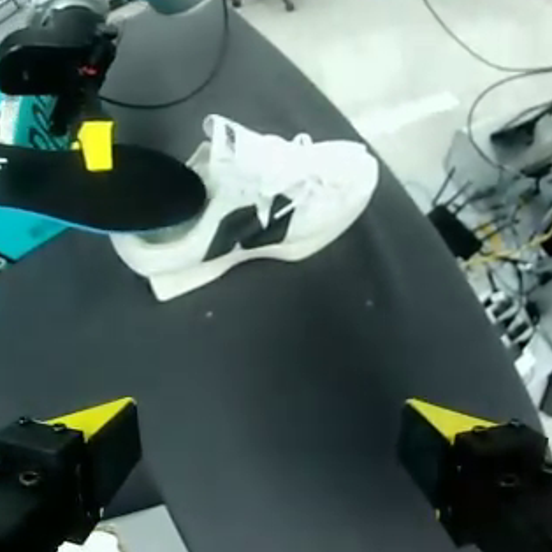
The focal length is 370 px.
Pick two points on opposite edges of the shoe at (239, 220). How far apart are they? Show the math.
Actual size ~ 21.5 cm
Edges: (180, 294), (307, 137)
Apparent size = sqrt((307 - 180)**2 + (294 - 137)**2) = 202 px
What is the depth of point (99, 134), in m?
0.27
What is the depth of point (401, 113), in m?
1.49
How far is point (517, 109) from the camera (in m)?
1.45
